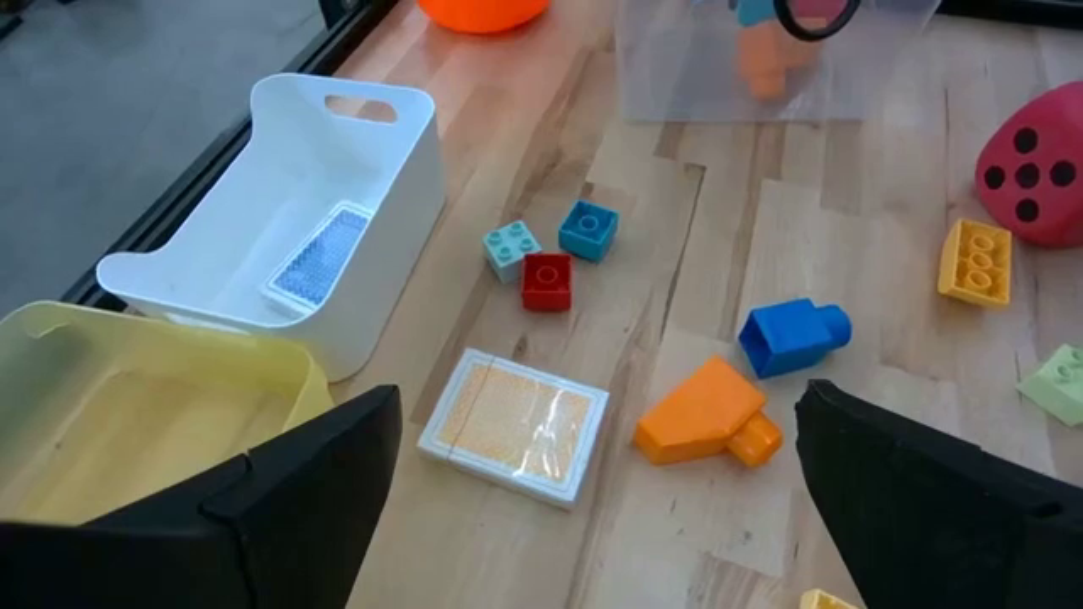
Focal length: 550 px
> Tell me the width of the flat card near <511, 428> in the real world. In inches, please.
2.6 inches
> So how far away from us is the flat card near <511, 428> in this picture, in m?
0.303 meters
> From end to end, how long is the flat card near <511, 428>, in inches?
3.7 inches
